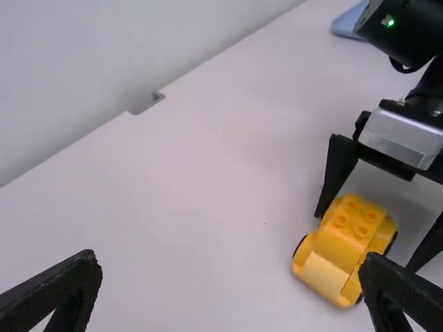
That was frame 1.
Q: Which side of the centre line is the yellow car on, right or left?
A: right
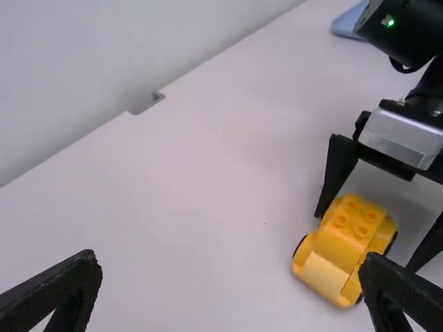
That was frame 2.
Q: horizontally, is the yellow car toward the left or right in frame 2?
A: right
